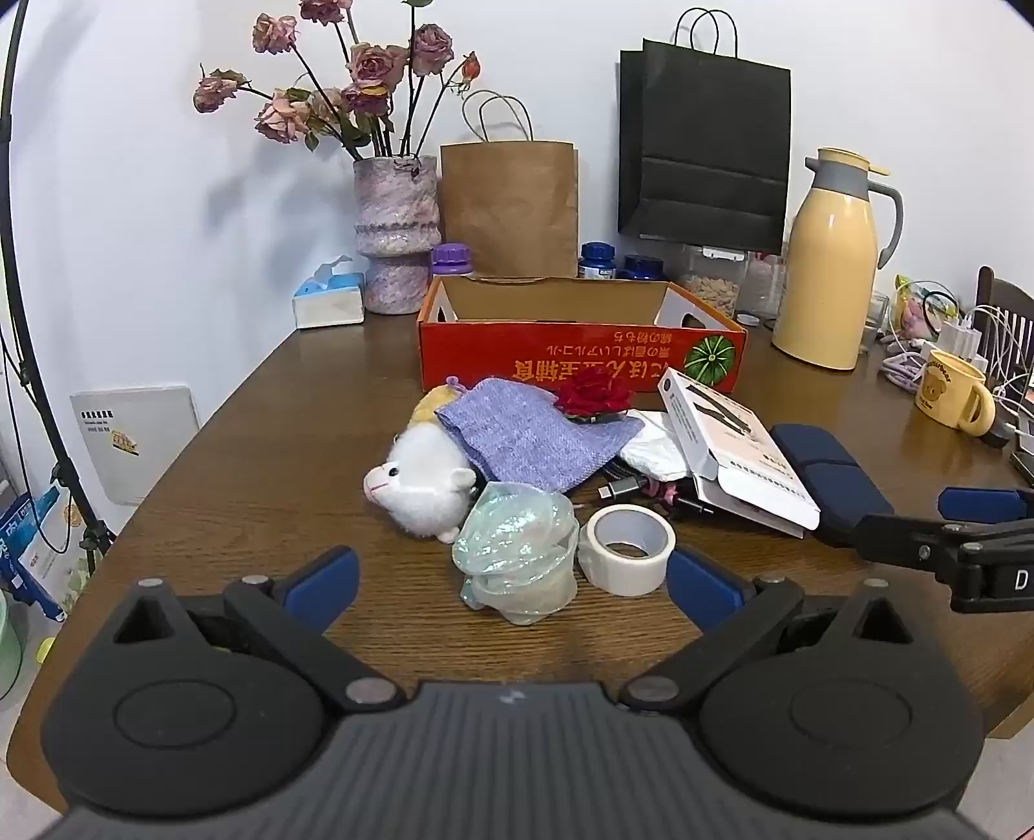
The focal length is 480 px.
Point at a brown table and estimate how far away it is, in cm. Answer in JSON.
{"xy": [272, 453], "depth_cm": 35.6}
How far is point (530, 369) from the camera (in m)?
0.44
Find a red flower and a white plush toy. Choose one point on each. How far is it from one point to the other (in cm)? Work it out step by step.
Red flower: pixel (592, 395), depth ~ 34.1 cm
White plush toy: pixel (424, 485), depth ~ 26.0 cm
Gap in the image plane ~ 11.9 cm
Depth gap = 34.1 - 26.0 = 8.1 cm
Distance = sqrt(gap in the image plane**2 + depth gap**2) = sqrt(11.9**2 + 8.1**2) = 14.4 cm
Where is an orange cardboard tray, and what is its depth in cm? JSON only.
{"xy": [582, 349], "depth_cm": 43.5}
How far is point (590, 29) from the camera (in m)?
0.57
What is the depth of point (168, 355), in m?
0.79
